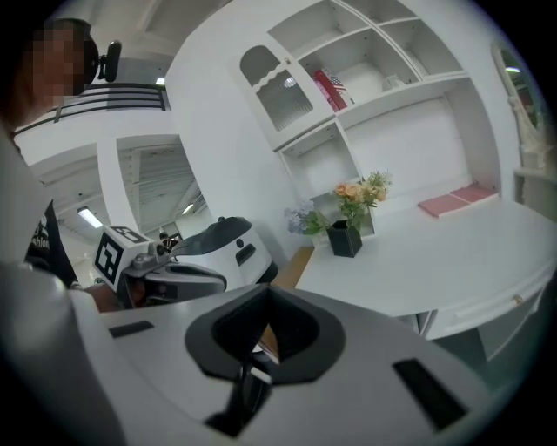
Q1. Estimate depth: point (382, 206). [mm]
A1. 584 mm, roughly.

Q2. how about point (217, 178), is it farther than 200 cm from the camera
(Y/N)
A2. N

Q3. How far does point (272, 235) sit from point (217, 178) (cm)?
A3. About 75.8 cm apart.

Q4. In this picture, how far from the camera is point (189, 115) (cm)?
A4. 106.2 cm from the camera.

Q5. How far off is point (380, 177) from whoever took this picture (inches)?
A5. Approximately 11.7 in.

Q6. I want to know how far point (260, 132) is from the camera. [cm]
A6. Looks like 78.7 cm.

